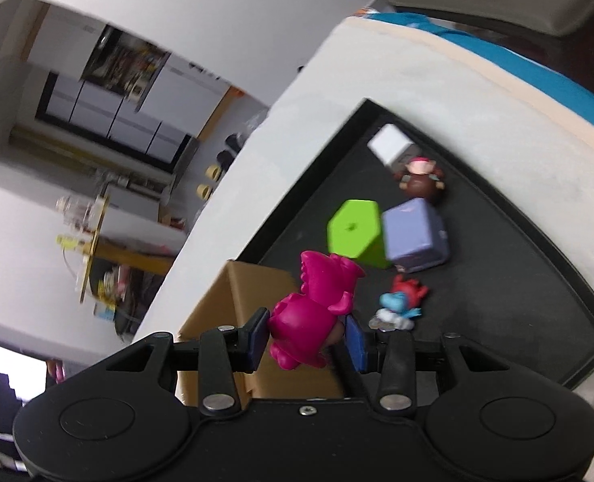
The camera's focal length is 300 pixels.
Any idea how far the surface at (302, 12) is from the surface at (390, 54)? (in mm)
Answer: 1125 millimetres.
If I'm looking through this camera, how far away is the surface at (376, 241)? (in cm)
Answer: 22.3 centimetres.
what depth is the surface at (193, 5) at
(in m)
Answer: 0.943 metres.
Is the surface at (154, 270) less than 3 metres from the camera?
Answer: Yes.
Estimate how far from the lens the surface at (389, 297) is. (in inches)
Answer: 8.6 inches.
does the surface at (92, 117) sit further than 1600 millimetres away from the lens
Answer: Yes.
